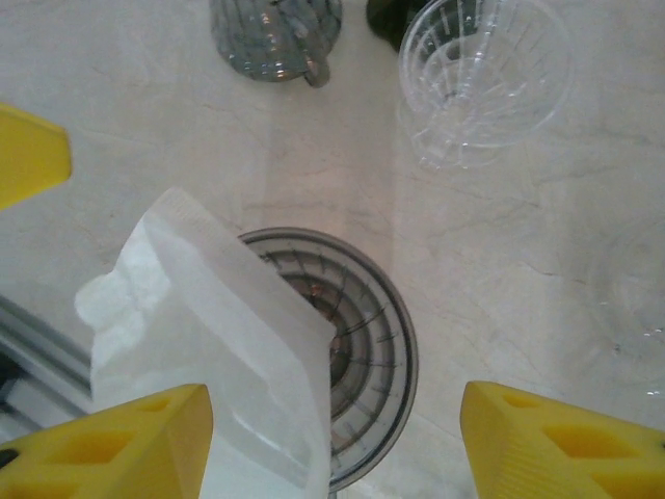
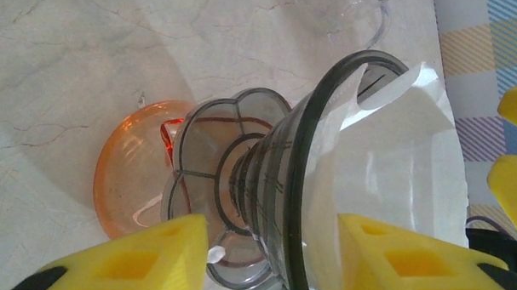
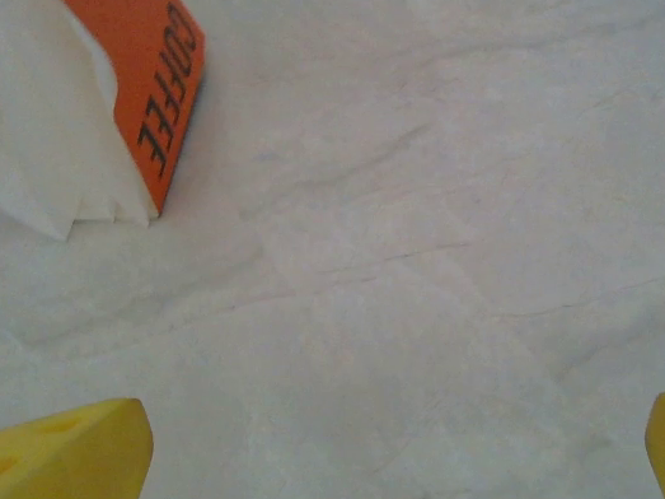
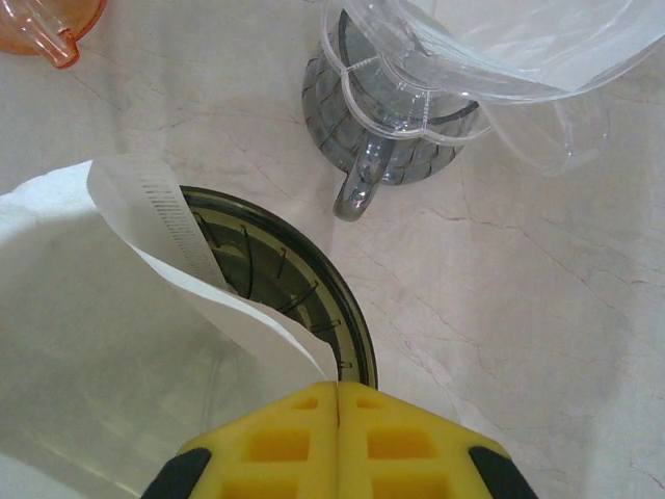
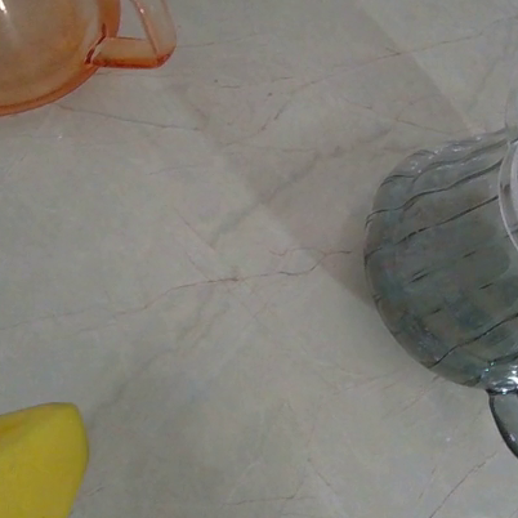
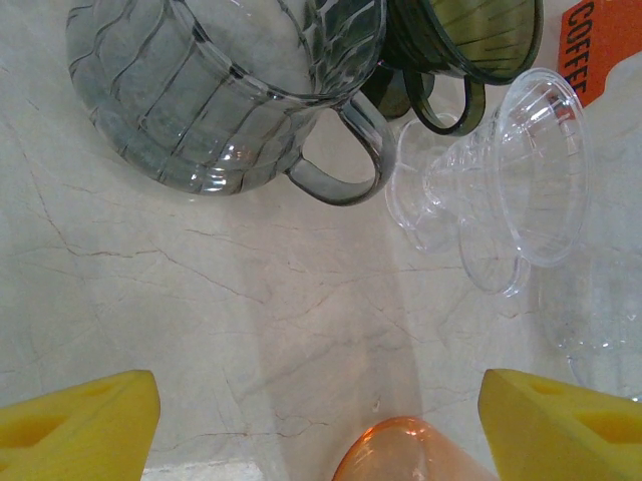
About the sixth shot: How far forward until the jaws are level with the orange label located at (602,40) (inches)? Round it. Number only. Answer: 12
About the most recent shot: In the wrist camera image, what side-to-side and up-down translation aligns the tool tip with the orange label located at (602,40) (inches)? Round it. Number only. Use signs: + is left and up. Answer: (-10, 3)
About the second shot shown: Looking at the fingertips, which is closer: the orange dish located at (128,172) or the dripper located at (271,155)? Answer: dripper
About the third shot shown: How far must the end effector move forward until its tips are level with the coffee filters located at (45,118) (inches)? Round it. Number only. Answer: 4
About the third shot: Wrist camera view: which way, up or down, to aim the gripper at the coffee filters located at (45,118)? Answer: up
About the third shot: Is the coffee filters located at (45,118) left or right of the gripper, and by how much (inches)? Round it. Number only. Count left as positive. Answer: 5
